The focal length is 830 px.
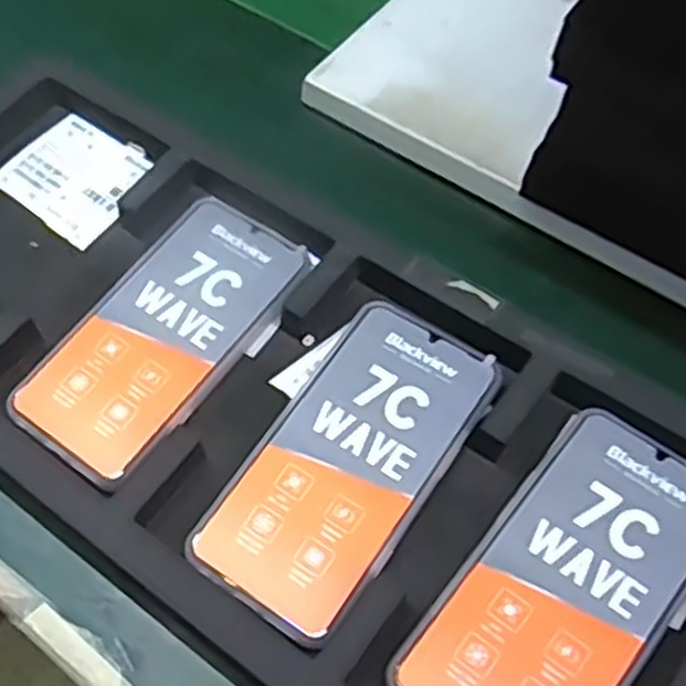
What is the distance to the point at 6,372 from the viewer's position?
1.353 ft

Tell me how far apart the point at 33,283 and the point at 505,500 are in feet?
0.892

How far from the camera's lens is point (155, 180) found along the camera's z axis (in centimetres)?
46.8

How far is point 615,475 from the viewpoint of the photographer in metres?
0.390

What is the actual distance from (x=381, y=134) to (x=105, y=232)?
0.172m

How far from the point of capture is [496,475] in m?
0.397

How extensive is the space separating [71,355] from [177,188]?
0.121 metres

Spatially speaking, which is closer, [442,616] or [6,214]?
[442,616]

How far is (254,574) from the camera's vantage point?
1.177 feet

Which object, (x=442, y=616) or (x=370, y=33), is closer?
(x=442, y=616)

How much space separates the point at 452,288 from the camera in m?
0.432

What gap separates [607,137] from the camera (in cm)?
45.2

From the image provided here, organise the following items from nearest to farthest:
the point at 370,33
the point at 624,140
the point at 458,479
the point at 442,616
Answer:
the point at 442,616, the point at 458,479, the point at 624,140, the point at 370,33

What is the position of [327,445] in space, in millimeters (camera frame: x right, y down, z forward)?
(-8, 49, 392)

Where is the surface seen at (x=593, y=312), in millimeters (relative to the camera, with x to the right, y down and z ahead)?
(133, -15, 475)

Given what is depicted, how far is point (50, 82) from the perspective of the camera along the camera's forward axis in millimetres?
506

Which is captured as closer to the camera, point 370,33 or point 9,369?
point 9,369

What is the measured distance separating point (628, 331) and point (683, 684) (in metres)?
0.194

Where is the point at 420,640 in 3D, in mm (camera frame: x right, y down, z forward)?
(32, 126, 349)

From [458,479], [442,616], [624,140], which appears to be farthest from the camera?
[624,140]

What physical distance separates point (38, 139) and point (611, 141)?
0.325 metres

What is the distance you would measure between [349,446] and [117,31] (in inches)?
14.48

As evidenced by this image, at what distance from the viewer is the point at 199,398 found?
16.05 inches
